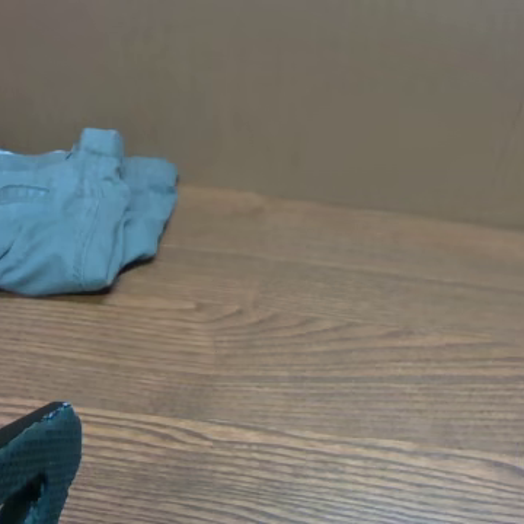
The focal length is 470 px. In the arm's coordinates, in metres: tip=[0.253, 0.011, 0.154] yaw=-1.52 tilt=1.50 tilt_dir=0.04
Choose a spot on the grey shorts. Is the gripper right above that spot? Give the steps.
Grey shorts: at (22, 224)
Spot straight below the gripper: below the picture
Gap right in the picture ≈ -0.230 m
Gap up in the picture ≈ 0.305 m
Picture right, in the arm's axes = (cos(yaw), sin(yaw)) = (cos(-1.52), sin(-1.52)) = (0.051, -0.999)
Picture up, in the arm's axes = (-sin(yaw), cos(yaw)) = (0.999, 0.051)
Move = gap right × picture right + gap up × picture up = -0.230 × (0.051, -0.999) + 0.305 × (0.999, 0.051) = (0.293, 0.245) m
New position = tip + move = (0.253, 0.011) + (0.293, 0.245) = (0.546, 0.256) m
Length of the move = √(0.293² + 0.245²) = 0.382 m
Lined up (within 0.02 m)? 0.382 ≥ 0.02, so no
